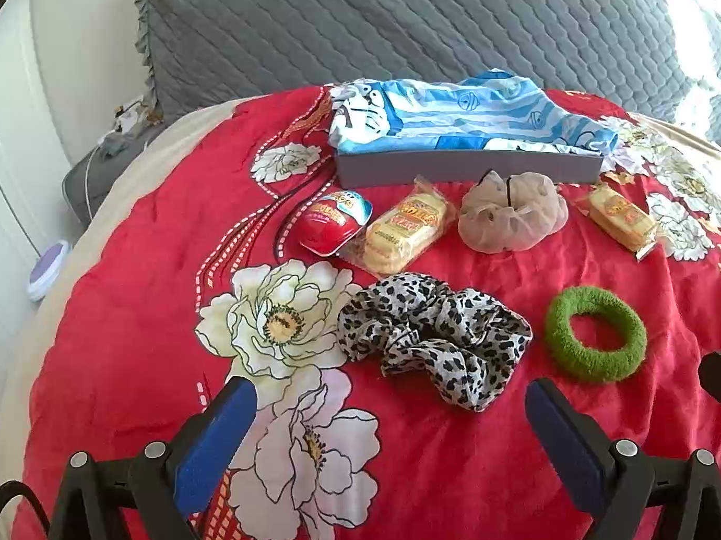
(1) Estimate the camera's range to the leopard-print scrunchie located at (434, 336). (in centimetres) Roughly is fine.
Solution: 18 cm or so.
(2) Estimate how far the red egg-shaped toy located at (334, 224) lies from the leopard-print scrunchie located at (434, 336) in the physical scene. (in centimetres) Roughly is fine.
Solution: Somewhere around 11 cm.
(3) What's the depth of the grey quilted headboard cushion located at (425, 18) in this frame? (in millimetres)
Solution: Its depth is about 507 mm.
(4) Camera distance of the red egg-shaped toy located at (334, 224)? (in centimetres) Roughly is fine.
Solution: About 23 cm from the camera.
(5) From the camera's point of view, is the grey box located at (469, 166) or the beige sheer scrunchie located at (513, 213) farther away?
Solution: Probably the grey box.
